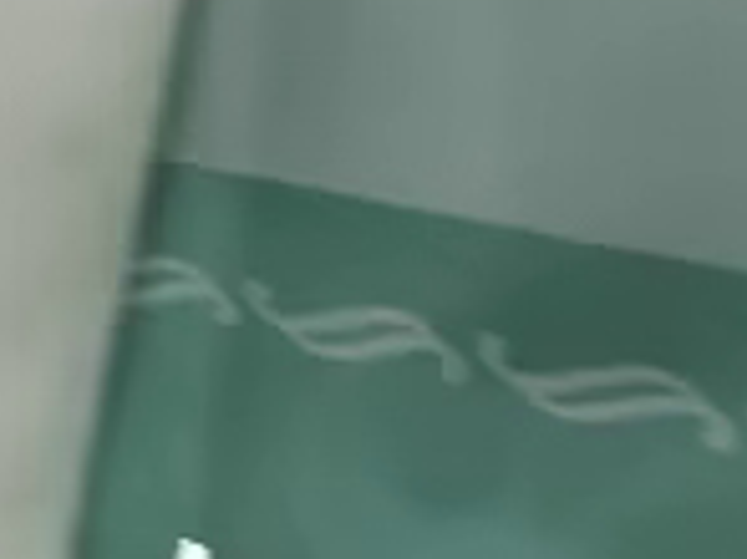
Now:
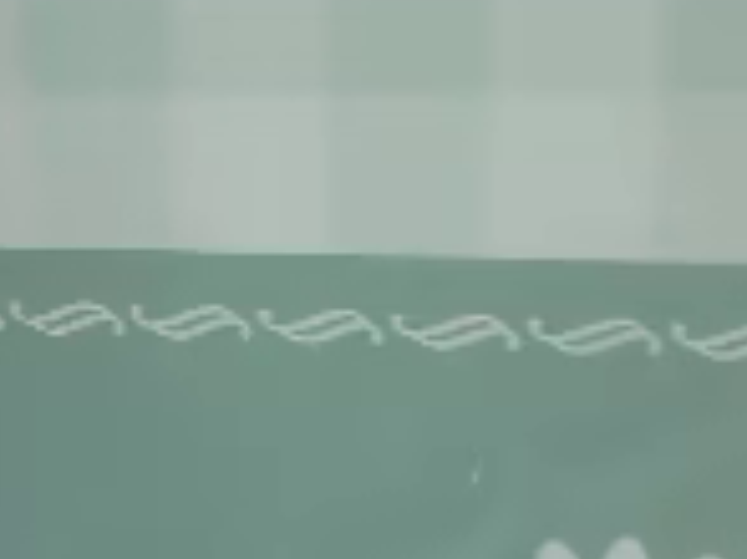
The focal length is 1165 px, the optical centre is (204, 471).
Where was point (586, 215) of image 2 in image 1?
out of view
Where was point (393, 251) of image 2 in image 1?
out of view
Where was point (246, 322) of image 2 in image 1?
out of view
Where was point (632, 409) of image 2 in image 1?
out of view
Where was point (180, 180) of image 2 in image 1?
out of view
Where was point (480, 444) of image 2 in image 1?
out of view
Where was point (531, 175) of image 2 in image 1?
out of view
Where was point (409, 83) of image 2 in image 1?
out of view
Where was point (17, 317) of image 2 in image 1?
out of view
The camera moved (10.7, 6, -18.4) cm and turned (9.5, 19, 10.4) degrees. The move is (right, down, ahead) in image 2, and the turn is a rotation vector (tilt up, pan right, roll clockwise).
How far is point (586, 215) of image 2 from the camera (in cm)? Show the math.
Same point in image 1: out of view, so can't triangulate
Estimated depth ≈ 30.1 cm
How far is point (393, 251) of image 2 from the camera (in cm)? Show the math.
Same point in image 1: out of view, so can't triangulate
Estimated depth ≈ 31.4 cm
